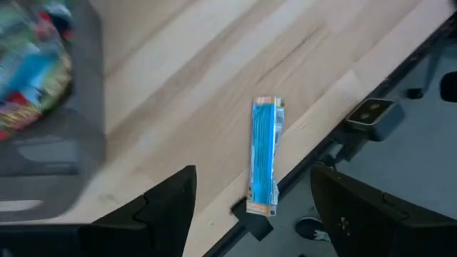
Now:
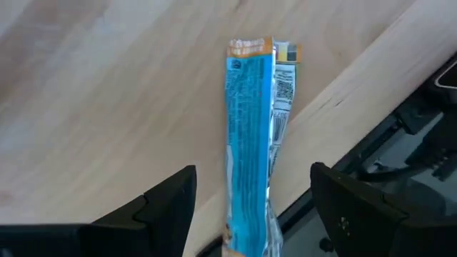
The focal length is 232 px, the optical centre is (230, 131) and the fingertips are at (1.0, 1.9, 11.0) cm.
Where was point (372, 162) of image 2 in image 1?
[322, 157]
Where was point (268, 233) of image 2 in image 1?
[272, 188]
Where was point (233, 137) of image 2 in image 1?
[255, 140]
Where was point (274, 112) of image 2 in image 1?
[275, 129]
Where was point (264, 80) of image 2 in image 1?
[270, 115]
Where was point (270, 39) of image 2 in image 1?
[273, 97]
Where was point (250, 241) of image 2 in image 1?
[263, 194]
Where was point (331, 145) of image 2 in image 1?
[301, 147]
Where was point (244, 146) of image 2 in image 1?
[261, 145]
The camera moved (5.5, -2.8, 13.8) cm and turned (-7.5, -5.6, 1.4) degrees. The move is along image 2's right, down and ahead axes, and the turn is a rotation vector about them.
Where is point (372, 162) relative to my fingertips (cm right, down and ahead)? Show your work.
Same point in image 1: (322, 157)
Lens distortion: small
Without the rotation = (322, 157) rotated by (7.5, 5.6, -1.4) degrees = (349, 124)
Disparity in y = 124 - 162 = -38 px
Pixels from centre = 124 - 131 = -7 px
Depth = (focal length * move down - pixels from centre * move ahead) / disparity = (232 * (-2.8) - (-7) * 13.8) / (-38) = (-649.6 - (-96.6)) / (-38) = -553 / (-38) = 14.6 cm
Right of the camera = (x - centre x) * depth / focal length = (372 - 230) * 14.6 / 232 = 8.9 cm
Down from the camera = (y - centre y) * depth / focal length = (162 - 131) * 14.6 / 232 = 2.0 cm
Offset = (right, down, depth) - fingertips = (8.9, 2.0, 14.6) - (1.0, 1.9, 11.0) = (7.9, 0.1, 3.6) cm
Would closing now pinch that exact spot? no
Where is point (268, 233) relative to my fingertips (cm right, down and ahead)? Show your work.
Same point in image 1: (272, 188)
Lens distortion: small
Without the rotation = (272, 188) rotated by (7.5, 5.6, -1.4) degrees = (296, 156)
Disparity in y = 156 - 233 = -77 px
Pixels from centre = 156 - 131 = 25 px
Depth = (focal length * move down - pixels from centre * move ahead) / disparity = (232 * (-2.8) - 25 * 13.8) / (-77) = (-649.6 - 345) / (-77) = -994.6 / (-77) = 12.9 cm
Right of the camera = (x - centre x) * depth / focal length = (268 - 230) * 12.9 / 232 = 2.1 cm
Down from the camera = (y - centre y) * depth / focal length = (233 - 131) * 12.9 / 232 = 5.7 cm
Offset = (right, down, depth) - fingertips = (2.1, 5.7, 12.9) - (1.0, 1.9, 11.0) = (1.1, 3.8, 1.9) cm
Would closing now pinch that exact spot? no
